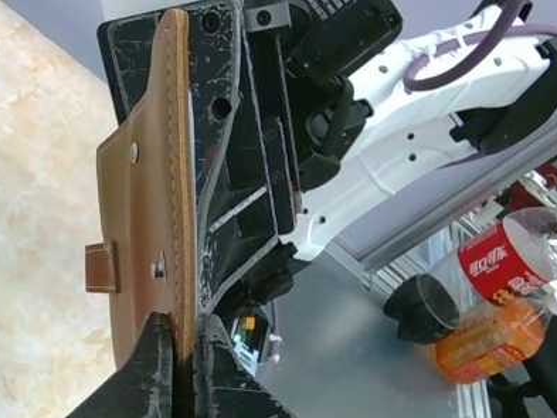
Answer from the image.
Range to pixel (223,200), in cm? Looks like 24.3 centimetres.
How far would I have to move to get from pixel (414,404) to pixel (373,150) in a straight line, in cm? About 48.3 centimetres, straight-line.
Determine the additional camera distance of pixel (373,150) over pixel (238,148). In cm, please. Pixel (373,150) is farther by 33.4 centimetres.
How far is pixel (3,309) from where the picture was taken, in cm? Close to 52.9 centimetres.
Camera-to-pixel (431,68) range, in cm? It's about 45.2 centimetres away.
